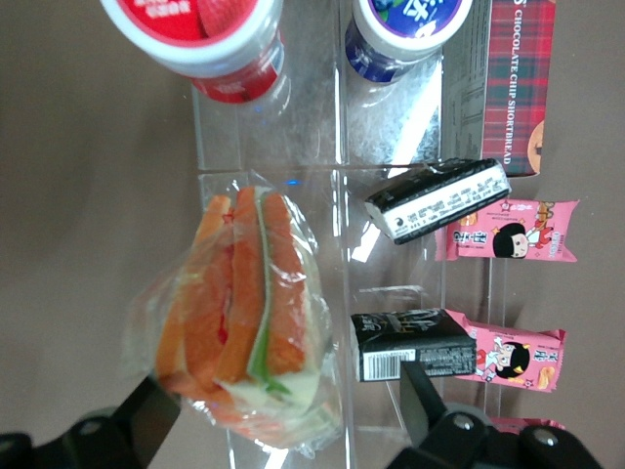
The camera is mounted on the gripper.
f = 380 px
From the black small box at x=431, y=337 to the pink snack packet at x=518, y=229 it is 0.13 m.
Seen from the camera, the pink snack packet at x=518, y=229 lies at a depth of 0.30 m.
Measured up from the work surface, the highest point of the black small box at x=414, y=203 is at 0.14 m.
